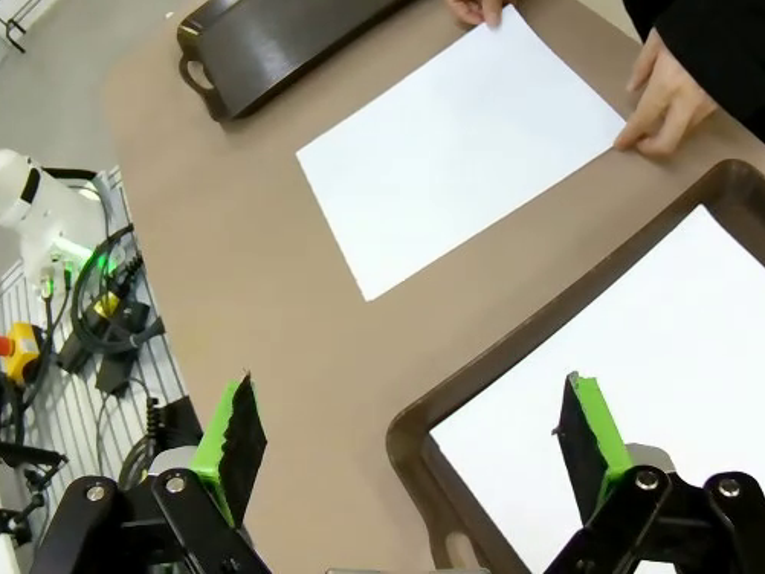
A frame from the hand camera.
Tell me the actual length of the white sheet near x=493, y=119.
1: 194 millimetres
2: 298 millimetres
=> 2
